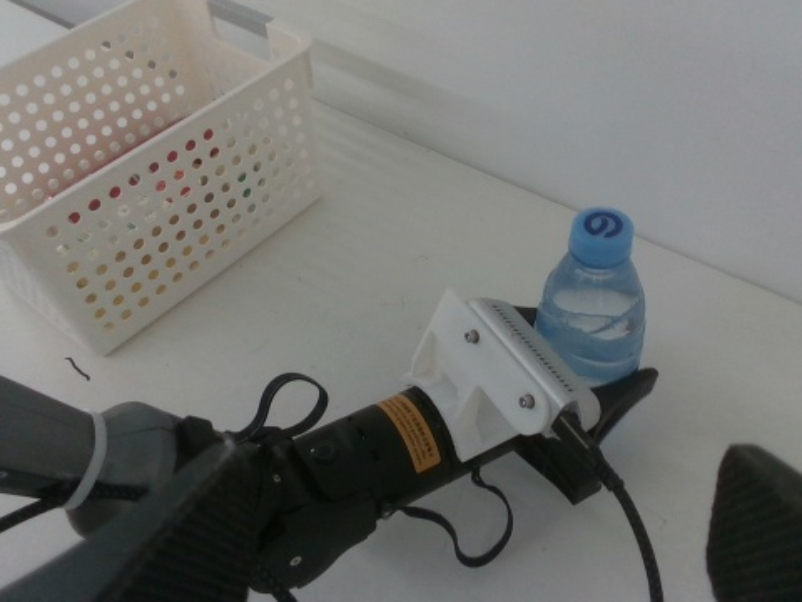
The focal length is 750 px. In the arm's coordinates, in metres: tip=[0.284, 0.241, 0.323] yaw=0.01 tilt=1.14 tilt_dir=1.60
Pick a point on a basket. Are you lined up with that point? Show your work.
Basket: pixel (131, 206)
Where the gripper would land if lowered vertically: below the image
Error right in the image ≈ -0.219 m
Error up in the image ≈ 0.331 m
Image right, in the arm's axes = (cos(yaw), sin(yaw)) = (cos(0.01), sin(0.01)) = (1.000, 0.010)
Image up, in the arm's axes = (-sin(yaw), cos(yaw)) = (-0.010, 1.000)
Move = error right * image right + error up * image up = -0.219 * (1.000, 0.010) + 0.331 * (-0.010, 1.000) = (-0.222, 0.329) m
New position = tip + move = (0.284, 0.241) + (-0.222, 0.329) = (0.062, 0.570) m
Distance to move = sqrt((-0.222)^2 + 0.329^2) = 0.397 m
Lined up (within 0.02 m)? 0.397 >= 0.02, so no
